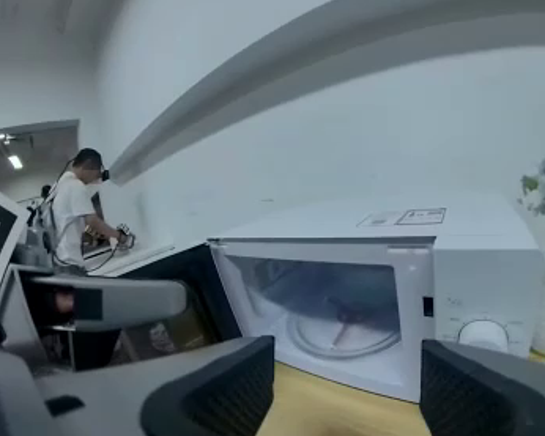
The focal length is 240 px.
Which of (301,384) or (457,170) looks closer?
(301,384)

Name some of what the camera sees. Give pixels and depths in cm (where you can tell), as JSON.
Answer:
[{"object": "plate", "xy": [345, 334], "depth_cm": 36.7}, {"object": "person", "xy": [79, 208]}]

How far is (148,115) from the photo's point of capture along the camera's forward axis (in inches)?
49.65

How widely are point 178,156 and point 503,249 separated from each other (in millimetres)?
1527

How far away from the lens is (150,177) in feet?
5.918

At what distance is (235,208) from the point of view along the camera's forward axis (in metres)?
1.125

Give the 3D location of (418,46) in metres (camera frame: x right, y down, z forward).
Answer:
(0.340, -0.461, 0.464)

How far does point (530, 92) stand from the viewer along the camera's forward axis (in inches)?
11.73

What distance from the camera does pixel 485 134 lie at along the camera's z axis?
1.302ft

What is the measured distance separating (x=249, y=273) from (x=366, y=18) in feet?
2.344

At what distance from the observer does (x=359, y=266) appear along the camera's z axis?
53.5 centimetres

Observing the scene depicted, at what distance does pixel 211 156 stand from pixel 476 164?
1082mm

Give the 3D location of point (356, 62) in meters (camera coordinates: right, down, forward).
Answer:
(0.215, -0.458, 0.593)

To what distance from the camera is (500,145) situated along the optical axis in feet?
1.236

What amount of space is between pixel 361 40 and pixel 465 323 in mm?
749

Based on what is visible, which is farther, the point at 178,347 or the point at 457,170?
the point at 457,170

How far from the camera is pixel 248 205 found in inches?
41.60

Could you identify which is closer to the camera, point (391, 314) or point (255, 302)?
point (391, 314)
